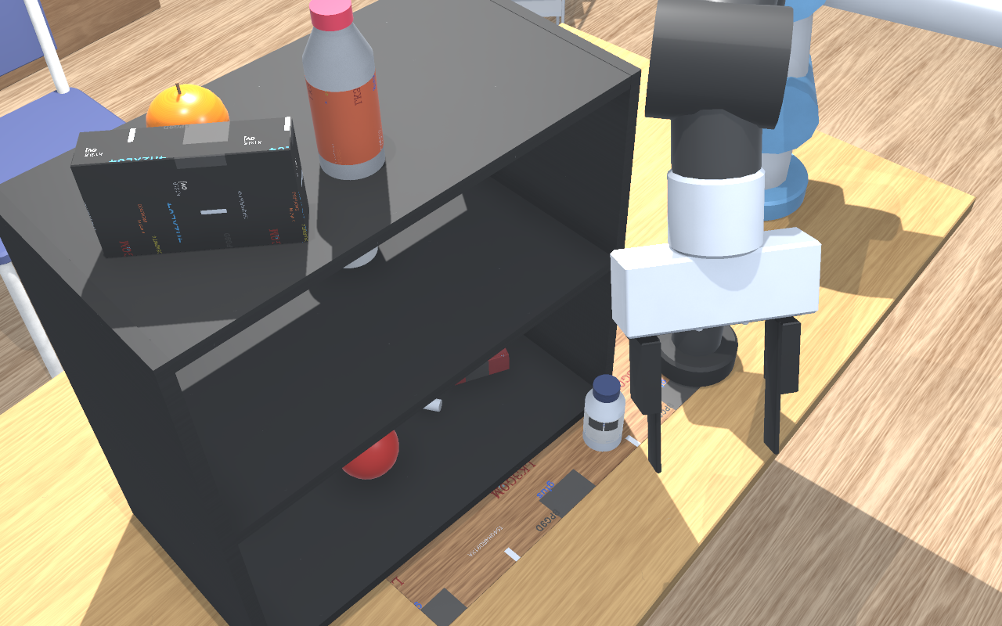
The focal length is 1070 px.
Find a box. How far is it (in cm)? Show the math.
Position in the image: (192, 186)
Edges: (81, 195), (303, 178)
Apparent span = sqrt((303 - 81)^2 + (195 - 178)^2) = 223 px
Real span ≈ 15.2 cm
Depth = focal length * real span / apparent span = 1070 * 15.2 / 223 = 72.9 cm
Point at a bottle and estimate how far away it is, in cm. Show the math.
Position in the image: (343, 93)
Edges: (307, 93), (377, 84)
Apparent span = sqrt((377 - 307)^2 + (93 - 84)^2) = 71 px
Real span ≈ 5.1 cm
Depth = focal length * real span / apparent span = 1070 * 5.1 / 71 = 76.9 cm
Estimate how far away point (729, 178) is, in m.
0.693
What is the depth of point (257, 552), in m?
1.120
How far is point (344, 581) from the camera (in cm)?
109.4
